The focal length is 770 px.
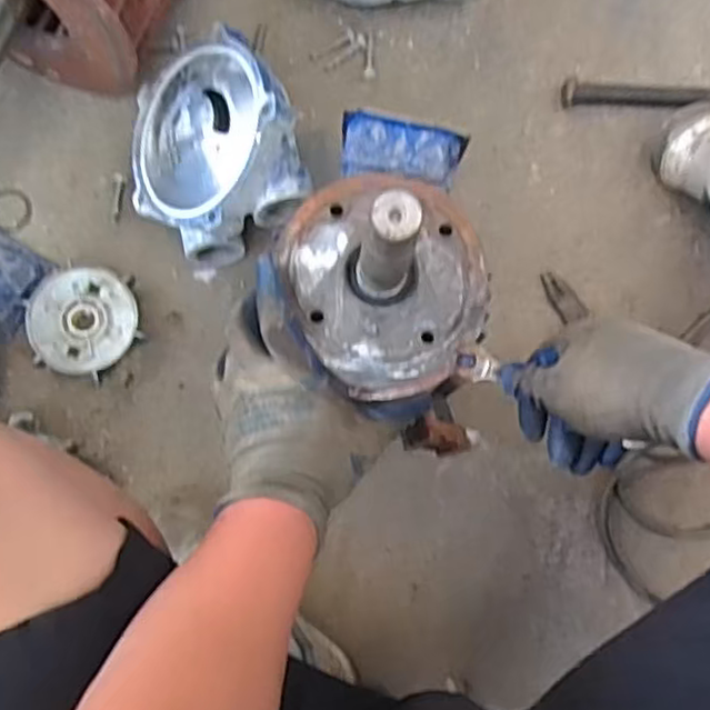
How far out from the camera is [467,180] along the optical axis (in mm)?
941

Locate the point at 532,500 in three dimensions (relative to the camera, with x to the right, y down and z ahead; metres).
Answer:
(0.202, 0.170, 0.875)

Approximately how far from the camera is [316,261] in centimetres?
53.1

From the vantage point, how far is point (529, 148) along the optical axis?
953mm

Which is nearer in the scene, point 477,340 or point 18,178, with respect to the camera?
point 477,340

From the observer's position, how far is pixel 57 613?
0.370m

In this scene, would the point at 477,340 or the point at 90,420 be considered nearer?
the point at 477,340

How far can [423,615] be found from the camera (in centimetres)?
83.5

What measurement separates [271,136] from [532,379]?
0.402 metres

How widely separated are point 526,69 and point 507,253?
0.782 ft

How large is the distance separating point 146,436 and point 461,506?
36.8 cm

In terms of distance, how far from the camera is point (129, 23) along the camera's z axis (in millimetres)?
794

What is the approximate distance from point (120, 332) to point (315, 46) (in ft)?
1.379

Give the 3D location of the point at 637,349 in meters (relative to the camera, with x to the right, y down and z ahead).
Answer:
(0.172, -0.001, 0.478)

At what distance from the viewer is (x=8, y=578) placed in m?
0.366

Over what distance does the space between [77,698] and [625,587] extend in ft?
2.191

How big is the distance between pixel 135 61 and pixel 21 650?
2.084 feet

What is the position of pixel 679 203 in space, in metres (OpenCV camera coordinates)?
(0.387, -0.176, 0.947)

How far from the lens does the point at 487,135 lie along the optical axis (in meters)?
0.953

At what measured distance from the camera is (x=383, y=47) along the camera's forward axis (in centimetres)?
96.3
